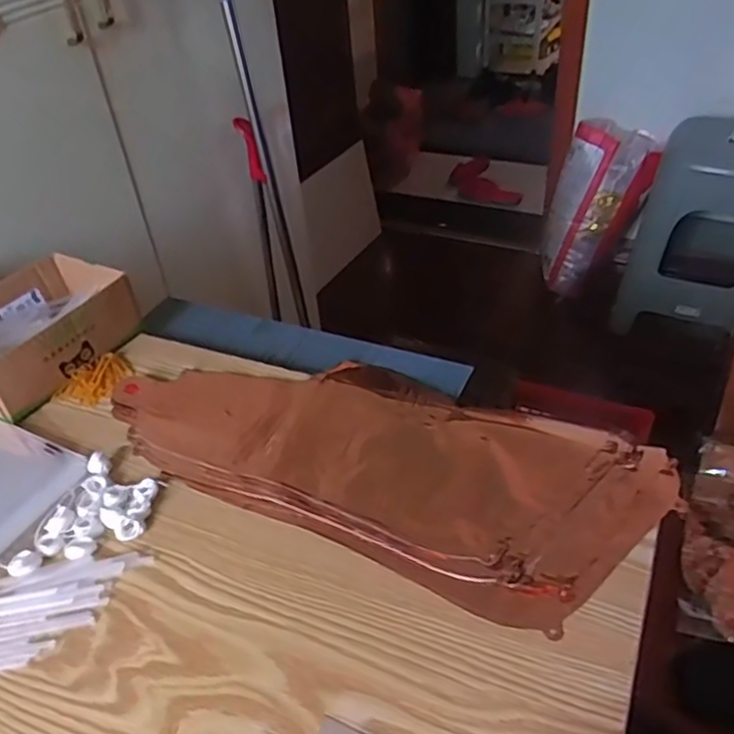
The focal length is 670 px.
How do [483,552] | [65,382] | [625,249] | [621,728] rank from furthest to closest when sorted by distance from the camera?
[625,249]
[65,382]
[483,552]
[621,728]

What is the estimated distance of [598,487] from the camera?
0.546 meters

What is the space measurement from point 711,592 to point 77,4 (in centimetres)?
111.6

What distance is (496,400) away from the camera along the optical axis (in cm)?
107.5

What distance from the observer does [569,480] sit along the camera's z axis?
55.4cm

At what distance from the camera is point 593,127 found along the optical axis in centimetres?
224.1

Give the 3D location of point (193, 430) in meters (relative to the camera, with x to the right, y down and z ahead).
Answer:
(-0.161, 0.059, 0.622)

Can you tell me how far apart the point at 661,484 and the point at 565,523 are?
9.5 cm

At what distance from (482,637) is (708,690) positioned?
465mm

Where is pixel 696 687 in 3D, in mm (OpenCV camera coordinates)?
(373, 363, 758)

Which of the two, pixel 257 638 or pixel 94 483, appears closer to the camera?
pixel 257 638

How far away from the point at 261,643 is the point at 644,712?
534 mm

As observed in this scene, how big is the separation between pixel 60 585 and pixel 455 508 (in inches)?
11.99

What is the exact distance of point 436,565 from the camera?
0.496 meters

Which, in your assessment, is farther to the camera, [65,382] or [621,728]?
[65,382]

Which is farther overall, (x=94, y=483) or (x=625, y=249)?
(x=625, y=249)

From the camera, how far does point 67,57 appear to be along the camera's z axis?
91.9 centimetres

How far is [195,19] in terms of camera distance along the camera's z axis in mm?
1084

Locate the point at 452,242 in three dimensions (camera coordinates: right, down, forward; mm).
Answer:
(336, -490, 2655)

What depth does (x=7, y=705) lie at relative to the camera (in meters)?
0.439

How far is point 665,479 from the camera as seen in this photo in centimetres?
55.2

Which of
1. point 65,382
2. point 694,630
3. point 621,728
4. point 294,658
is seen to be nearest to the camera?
point 621,728

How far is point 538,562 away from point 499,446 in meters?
0.124
